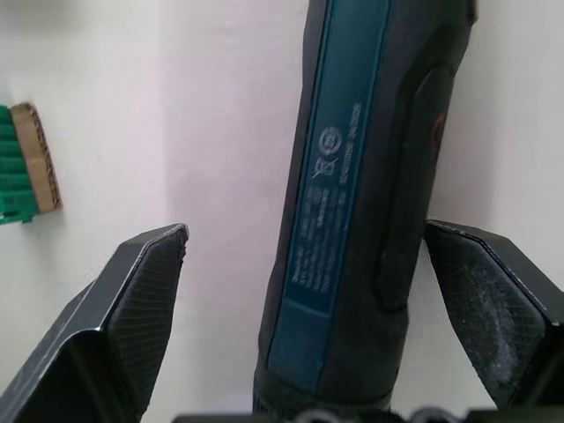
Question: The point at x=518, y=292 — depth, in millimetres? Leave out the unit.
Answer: 63

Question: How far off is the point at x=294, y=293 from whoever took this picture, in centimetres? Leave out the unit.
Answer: 8.4

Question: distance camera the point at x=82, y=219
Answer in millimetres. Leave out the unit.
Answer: 143

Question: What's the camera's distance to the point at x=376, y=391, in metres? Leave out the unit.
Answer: 0.082

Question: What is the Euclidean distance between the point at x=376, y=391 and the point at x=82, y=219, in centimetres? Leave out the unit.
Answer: 12.8

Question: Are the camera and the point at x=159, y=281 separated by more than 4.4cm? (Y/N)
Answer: Y

